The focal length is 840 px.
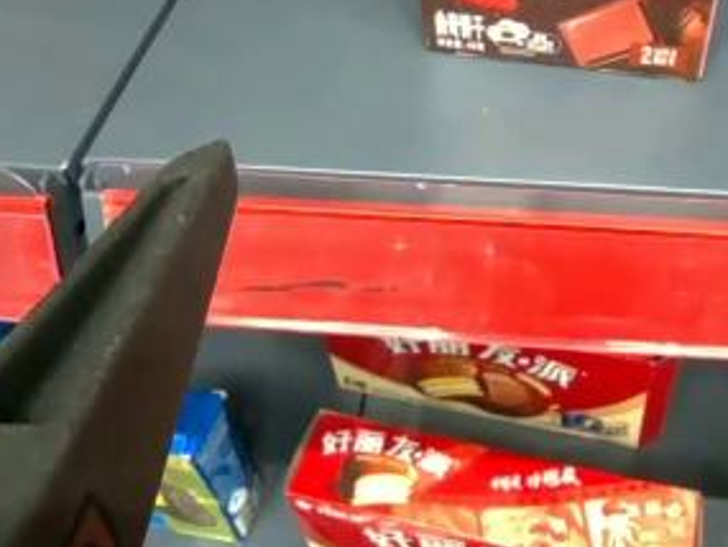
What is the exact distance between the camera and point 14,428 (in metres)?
0.08

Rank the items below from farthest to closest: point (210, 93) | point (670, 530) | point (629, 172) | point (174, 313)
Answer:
point (670, 530)
point (210, 93)
point (629, 172)
point (174, 313)

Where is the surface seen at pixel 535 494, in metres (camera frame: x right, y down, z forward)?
(0.097, 0.124, 0.473)

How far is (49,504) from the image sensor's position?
7.6cm

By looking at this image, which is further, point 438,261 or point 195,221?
point 438,261

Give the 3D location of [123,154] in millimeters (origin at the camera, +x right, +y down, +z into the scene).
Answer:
(-71, -36, 262)

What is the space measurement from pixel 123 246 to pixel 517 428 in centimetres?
53.5

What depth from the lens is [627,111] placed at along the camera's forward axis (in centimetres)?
24.2

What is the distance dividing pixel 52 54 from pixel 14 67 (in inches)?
0.50

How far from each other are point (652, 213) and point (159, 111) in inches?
6.15

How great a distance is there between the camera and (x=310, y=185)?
0.25m

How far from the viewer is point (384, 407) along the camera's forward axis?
2.074ft

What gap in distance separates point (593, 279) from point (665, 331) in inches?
1.00

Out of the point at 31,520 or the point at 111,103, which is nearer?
the point at 31,520

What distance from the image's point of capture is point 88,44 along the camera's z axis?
0.991 feet

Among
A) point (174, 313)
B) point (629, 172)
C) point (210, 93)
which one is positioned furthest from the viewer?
point (210, 93)

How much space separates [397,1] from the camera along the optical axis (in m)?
0.29

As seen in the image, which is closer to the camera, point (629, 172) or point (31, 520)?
point (31, 520)

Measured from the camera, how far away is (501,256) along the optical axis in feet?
0.75

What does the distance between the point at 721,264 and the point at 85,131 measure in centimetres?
19.5

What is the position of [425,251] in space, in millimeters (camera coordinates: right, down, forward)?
(17, -6, 234)

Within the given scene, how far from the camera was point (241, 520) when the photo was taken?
0.58 m

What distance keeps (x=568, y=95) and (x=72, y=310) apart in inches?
7.52
